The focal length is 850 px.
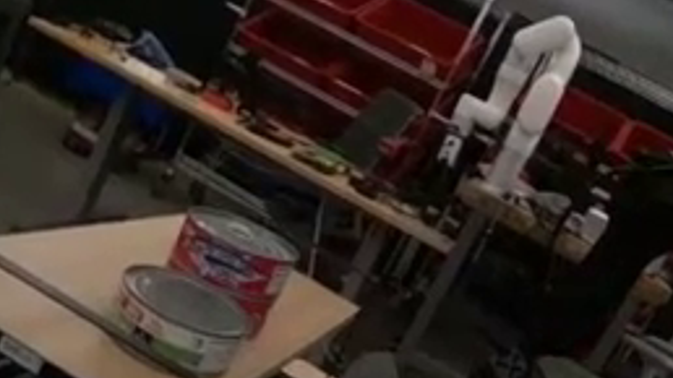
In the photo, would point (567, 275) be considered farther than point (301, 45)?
No

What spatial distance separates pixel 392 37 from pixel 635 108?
1.475 meters

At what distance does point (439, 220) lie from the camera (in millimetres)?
3100

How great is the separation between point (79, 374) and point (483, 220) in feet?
8.009

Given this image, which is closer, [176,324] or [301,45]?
[176,324]

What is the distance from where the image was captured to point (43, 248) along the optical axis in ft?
1.961

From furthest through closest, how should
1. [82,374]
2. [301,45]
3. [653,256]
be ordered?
[301,45]
[653,256]
[82,374]

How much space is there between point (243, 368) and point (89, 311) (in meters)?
0.114

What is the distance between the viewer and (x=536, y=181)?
300.6cm

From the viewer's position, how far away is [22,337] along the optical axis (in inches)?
18.39

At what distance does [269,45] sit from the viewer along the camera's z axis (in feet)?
13.306

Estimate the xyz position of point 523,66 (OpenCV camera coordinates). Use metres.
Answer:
(0.603, -0.391, 2.720)

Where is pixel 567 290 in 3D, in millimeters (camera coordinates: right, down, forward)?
(215, 95, 769)

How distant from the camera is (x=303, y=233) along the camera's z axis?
360.2cm

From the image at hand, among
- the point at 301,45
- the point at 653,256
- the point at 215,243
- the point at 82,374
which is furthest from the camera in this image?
the point at 301,45

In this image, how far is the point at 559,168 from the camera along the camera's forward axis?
3.036 metres

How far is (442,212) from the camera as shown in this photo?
10.207 feet

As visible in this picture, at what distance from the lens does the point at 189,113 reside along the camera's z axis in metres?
3.109

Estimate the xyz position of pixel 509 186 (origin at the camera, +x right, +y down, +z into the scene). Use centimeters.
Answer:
(59.3, -0.6, 285.5)

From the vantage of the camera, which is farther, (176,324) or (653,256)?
(653,256)

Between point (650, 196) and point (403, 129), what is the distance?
2822 mm

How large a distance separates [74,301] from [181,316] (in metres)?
0.062

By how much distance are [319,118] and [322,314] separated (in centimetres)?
311.6
